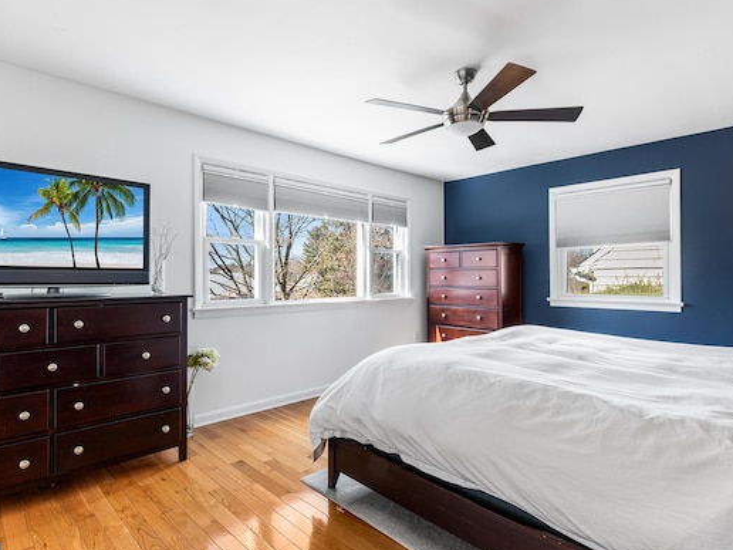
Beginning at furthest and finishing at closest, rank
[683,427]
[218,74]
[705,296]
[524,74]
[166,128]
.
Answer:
[705,296] → [166,128] → [218,74] → [524,74] → [683,427]

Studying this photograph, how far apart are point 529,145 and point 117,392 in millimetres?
3924

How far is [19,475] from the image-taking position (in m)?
2.08

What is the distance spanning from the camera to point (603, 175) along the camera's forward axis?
4306 mm

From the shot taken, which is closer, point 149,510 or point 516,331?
point 149,510

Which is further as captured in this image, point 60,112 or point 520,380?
point 60,112

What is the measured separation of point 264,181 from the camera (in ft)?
12.3

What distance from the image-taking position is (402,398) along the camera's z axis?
1962 millimetres

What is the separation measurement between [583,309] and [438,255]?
5.32 ft

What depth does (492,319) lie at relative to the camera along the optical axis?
4.53 meters

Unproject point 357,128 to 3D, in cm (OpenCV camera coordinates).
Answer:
(-8, -123, 355)

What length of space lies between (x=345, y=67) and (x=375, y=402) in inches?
76.0

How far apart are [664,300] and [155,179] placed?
4505 millimetres

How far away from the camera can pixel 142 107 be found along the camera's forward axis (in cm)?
304

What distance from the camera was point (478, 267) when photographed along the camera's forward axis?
15.2 feet

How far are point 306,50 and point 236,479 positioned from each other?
248 centimetres

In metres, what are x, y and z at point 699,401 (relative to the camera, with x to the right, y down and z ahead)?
(1.24, 0.47, 1.61)

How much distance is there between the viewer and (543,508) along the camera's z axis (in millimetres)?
1460

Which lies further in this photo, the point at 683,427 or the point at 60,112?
the point at 60,112

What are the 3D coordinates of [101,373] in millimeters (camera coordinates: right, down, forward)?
(-1499, 553, 2361)

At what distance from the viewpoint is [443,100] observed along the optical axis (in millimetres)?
3038

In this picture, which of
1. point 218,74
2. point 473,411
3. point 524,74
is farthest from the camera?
point 218,74

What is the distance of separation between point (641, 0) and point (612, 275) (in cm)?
299
